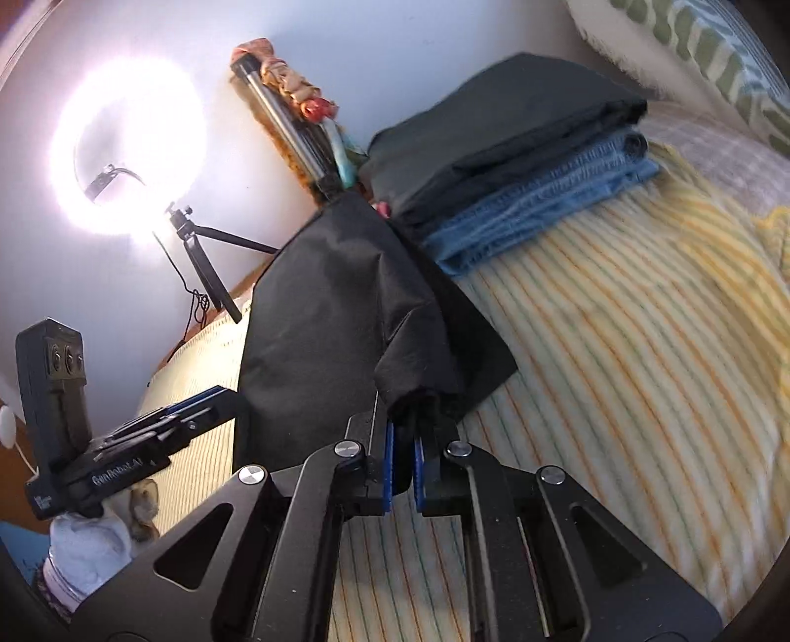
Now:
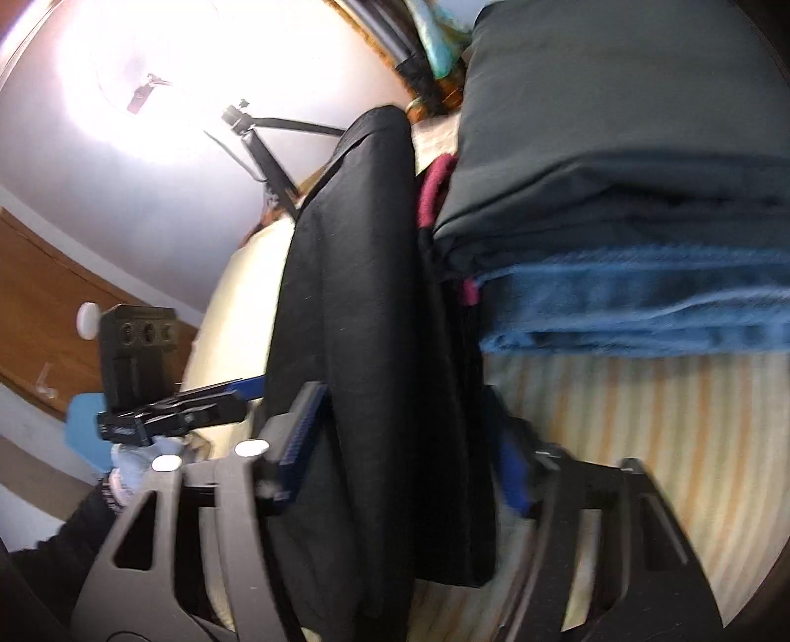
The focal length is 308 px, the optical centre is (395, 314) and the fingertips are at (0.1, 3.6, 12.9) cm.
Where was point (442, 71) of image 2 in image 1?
[348, 182]
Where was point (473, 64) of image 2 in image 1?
[376, 169]
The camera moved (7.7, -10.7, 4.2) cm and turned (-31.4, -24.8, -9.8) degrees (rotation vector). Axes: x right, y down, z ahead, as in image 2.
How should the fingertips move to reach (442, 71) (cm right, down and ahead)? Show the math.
Match in image 1: (348, 182)
Lens distortion: too large to triangulate
Estimated depth ≈ 20.8 cm
Right of the camera ≈ 4.2 cm
Down from the camera ≈ -21.7 cm
From the fingertips = (right, down, depth) - fingertips = (4.2, -21.7, 20.8) - (0.1, 3.6, 12.9) = (4.1, -25.3, 7.9) cm
Would closing now pinch that exact spot? no
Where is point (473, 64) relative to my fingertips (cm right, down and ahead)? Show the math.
Match in image 1: (376, 169)
Lens distortion: too large to triangulate
Estimated depth ≈ 14.7 cm
Right of the camera ≈ 5.2 cm
Down from the camera ≈ -16.5 cm
From the fingertips = (right, down, depth) - fingertips = (5.2, -16.5, 14.7) - (0.1, 3.6, 12.9) = (5.1, -20.1, 1.8) cm
Would closing now pinch that exact spot? no
